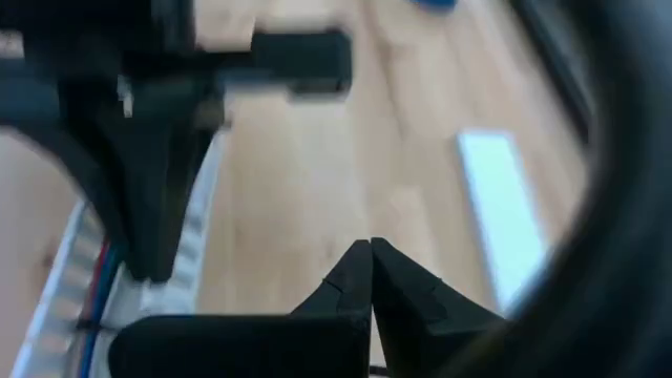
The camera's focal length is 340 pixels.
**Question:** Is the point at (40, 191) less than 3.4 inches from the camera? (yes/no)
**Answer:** no

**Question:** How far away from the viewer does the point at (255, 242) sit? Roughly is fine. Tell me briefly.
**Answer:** Roughly 8 inches from the viewpoint.

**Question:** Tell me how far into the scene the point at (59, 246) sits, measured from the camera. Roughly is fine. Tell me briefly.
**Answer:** About 7 inches.

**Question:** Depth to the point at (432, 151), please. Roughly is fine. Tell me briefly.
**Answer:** Depth: 11 inches.

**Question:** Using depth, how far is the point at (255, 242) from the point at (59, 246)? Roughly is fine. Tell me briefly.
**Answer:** Estimated: 4 inches.

